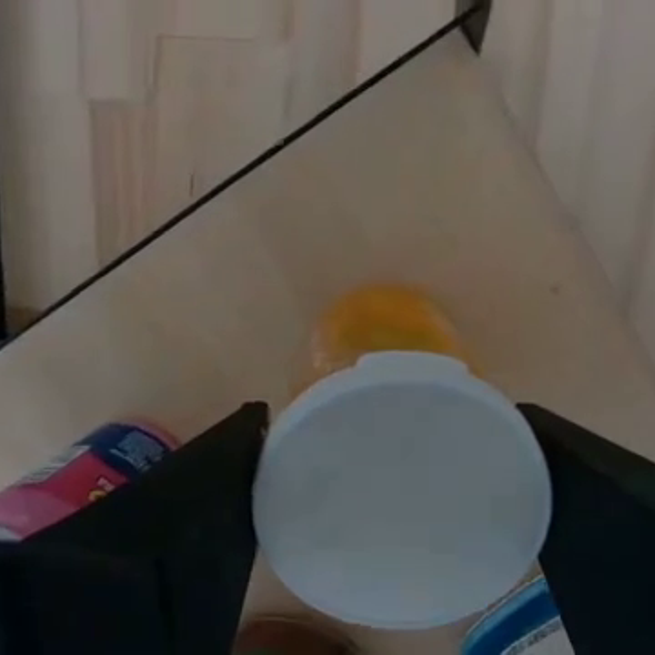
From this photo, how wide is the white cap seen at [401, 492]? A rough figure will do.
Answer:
0.04 m
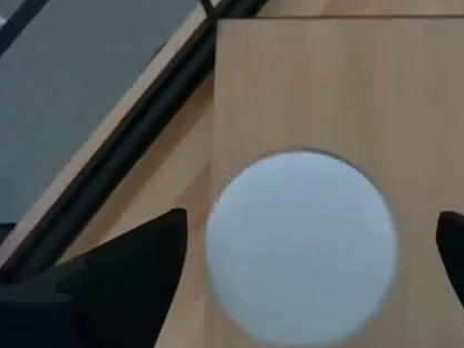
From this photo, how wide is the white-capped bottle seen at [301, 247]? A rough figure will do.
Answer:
0.05 m
